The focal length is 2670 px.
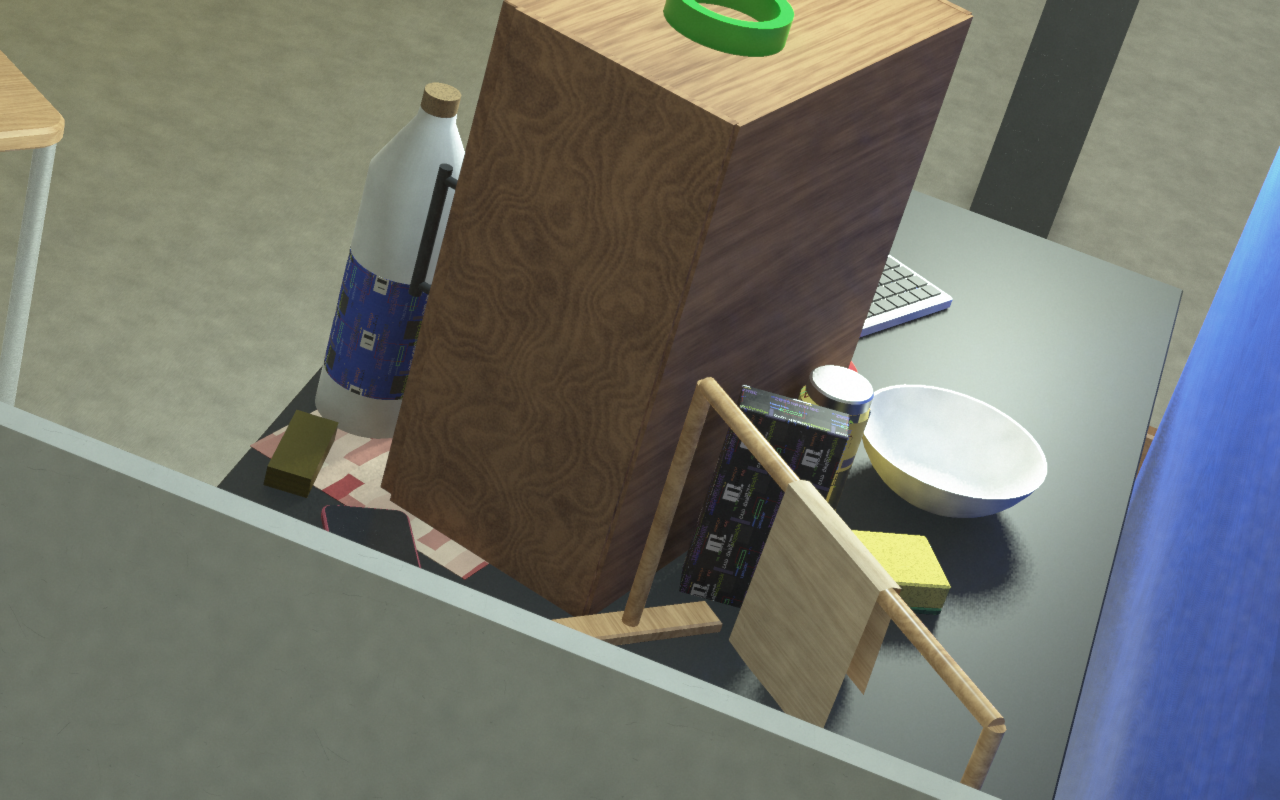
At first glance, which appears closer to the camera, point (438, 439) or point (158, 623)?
point (158, 623)

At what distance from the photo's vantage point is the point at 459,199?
6.749 feet

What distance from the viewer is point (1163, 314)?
9.362 feet

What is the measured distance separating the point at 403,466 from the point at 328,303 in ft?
6.502

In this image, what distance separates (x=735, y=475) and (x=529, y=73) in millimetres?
375

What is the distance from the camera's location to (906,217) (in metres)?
2.890

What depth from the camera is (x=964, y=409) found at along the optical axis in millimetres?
2479

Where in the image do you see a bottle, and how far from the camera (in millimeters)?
(386, 272), 2179 millimeters

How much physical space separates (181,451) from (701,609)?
1684 millimetres

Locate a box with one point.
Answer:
(754, 493)

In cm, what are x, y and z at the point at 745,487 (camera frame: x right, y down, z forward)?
(8.4, 7.0, 213.5)

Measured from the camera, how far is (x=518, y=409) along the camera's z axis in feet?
6.848

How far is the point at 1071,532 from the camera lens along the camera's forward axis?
243.1 cm

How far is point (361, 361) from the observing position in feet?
7.301

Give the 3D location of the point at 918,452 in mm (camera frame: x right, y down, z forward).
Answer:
(258, 49, 2467)

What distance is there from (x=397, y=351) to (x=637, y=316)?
30.2cm

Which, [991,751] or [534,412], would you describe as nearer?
[991,751]

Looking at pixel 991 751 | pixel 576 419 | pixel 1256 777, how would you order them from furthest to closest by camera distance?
pixel 576 419 → pixel 991 751 → pixel 1256 777

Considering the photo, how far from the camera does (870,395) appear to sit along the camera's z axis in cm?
224.6
